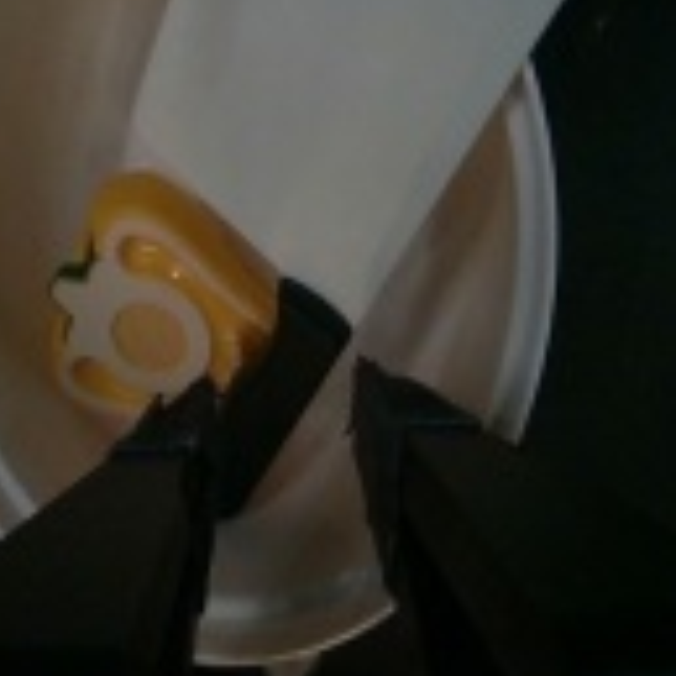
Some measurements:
<question>At what distance from the camera does the white bowl located at 23,18 appear? (in m)
It may not be in the frame, in which case answer "None".</question>
<answer>0.148</answer>
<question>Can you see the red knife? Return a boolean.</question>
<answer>false</answer>
